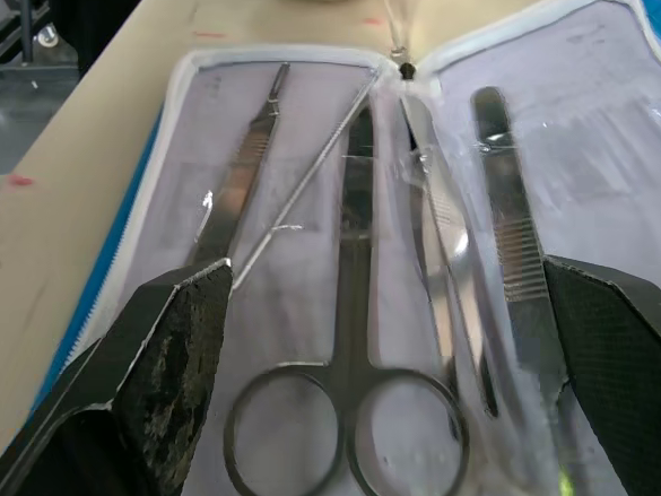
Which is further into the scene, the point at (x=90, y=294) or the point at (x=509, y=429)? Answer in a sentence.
Seen from the camera, of the point at (x=90, y=294) and the point at (x=509, y=429) the further one is the point at (x=90, y=294).

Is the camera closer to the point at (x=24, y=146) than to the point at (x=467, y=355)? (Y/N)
N

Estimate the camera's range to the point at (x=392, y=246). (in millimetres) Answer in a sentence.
The camera is separated from the point at (x=392, y=246) by 107 mm.

